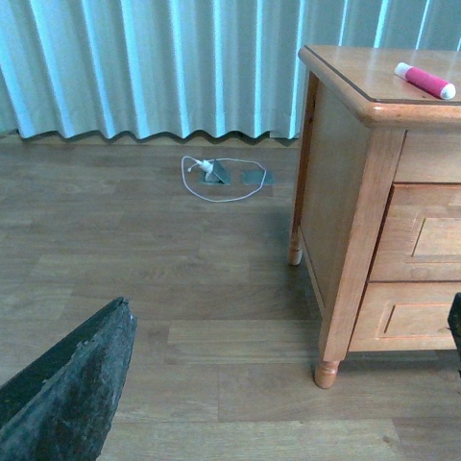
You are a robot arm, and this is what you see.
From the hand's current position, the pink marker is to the right.
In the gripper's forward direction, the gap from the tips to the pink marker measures 37 cm.
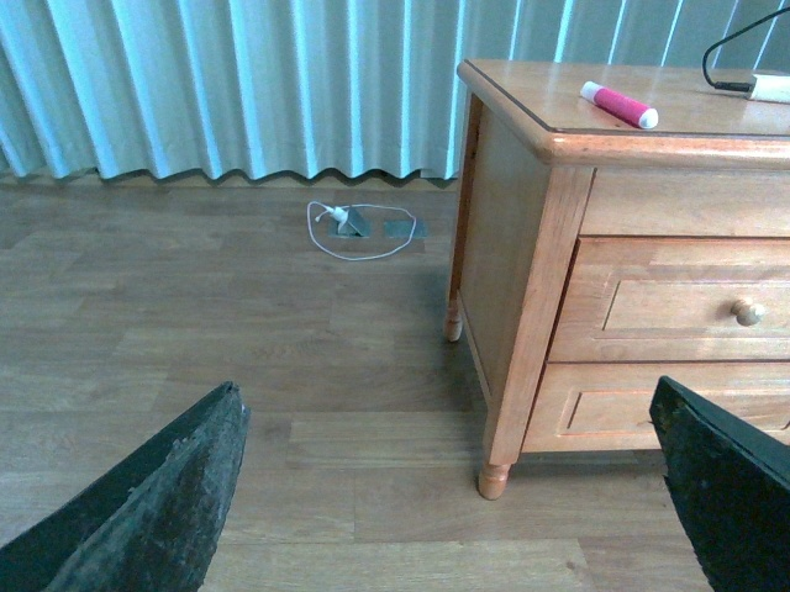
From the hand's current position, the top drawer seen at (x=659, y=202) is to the right.
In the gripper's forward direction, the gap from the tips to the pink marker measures 38 cm.
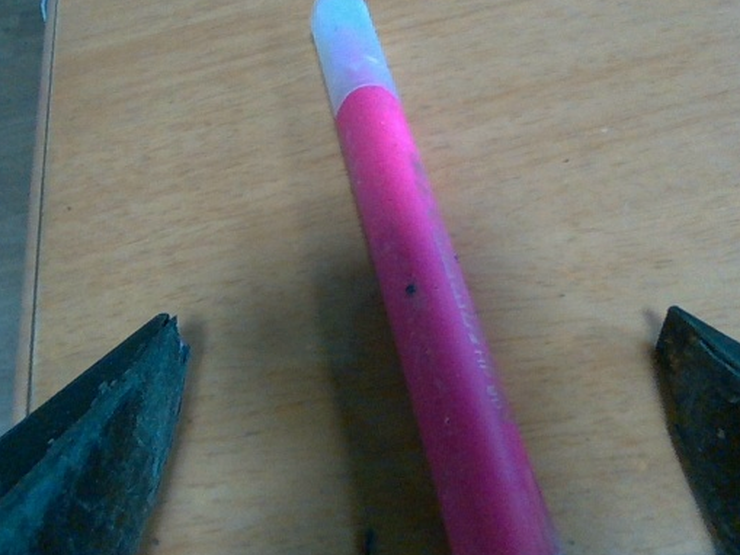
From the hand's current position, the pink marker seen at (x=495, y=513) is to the right.
